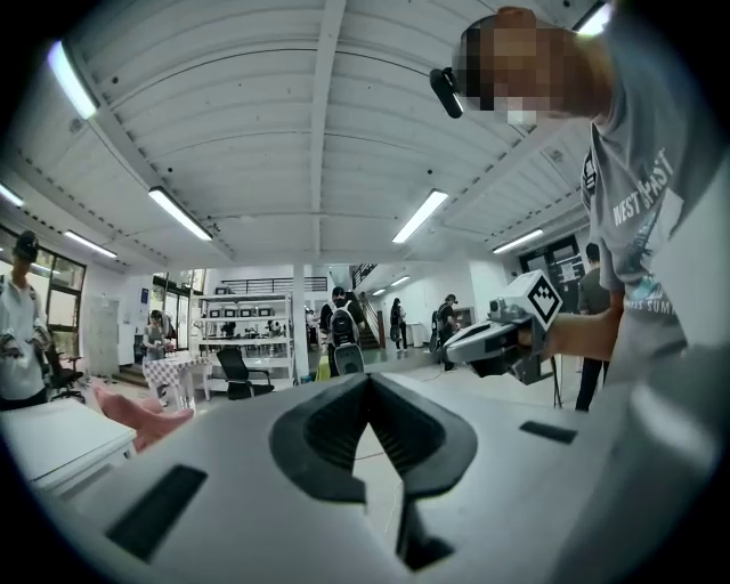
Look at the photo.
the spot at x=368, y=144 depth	1.28 metres.
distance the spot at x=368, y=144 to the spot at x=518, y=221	3.30 metres.
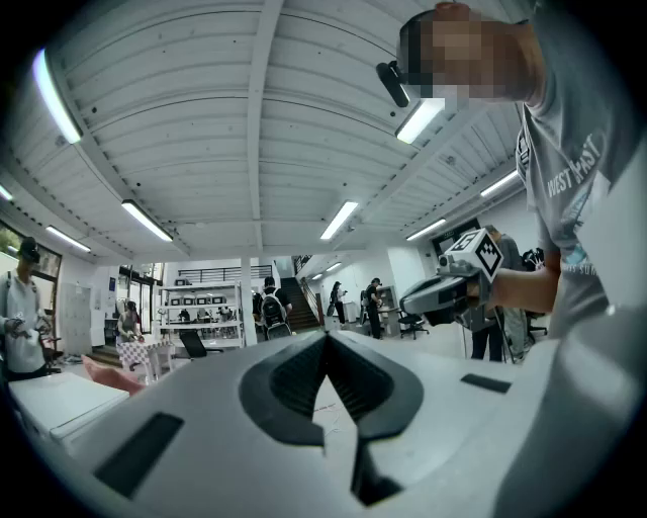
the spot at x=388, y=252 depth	3.87 metres.
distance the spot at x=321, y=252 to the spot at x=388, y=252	1.80 metres.
